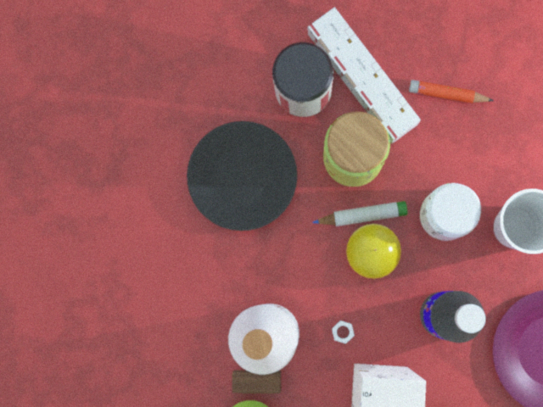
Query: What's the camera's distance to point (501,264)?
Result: About 4.3 ft.
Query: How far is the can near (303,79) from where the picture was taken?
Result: About 4.0 ft.
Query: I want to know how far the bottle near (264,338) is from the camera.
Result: About 3.3 ft.
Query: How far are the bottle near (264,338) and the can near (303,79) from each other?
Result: About 1.2 ft.
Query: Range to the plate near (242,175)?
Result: About 4.3 ft.
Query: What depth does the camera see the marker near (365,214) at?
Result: About 4.2 ft.
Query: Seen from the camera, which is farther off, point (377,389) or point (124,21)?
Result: Point (124,21).
